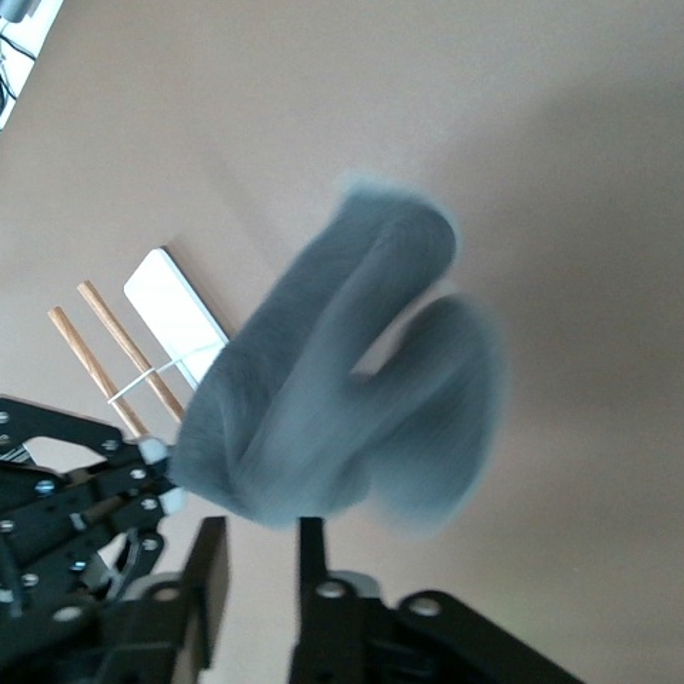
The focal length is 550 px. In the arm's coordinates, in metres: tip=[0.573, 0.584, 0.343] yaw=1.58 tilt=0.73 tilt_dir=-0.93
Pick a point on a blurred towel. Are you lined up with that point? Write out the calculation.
Blurred towel: at (339, 386)
Going straight down, the gripper lands at: (331, 470)
Offset right in the image ≈ -0.004 m
Offset up in the image ≈ 0.027 m
Image right, in the arm's axes = (cos(yaw), sin(yaw)) = (cos(1.58), sin(1.58)) = (-0.009, 1.000)
Image up, in the arm's axes = (-sin(yaw), cos(yaw)) = (-1.000, -0.009)
Move = offset right · image right + offset up · image up = -0.004 · (-0.009, 1.000) + 0.027 · (-1.000, -0.009) = (-0.027, -0.004) m
New position = tip + move = (0.573, 0.584) + (-0.027, -0.004) = (0.546, 0.580) m
Distance to move = √((-0.027)² + (-0.004)²) = 0.027 m
Lined up (within 0.02 m)? 0.027 ≥ 0.02, so no
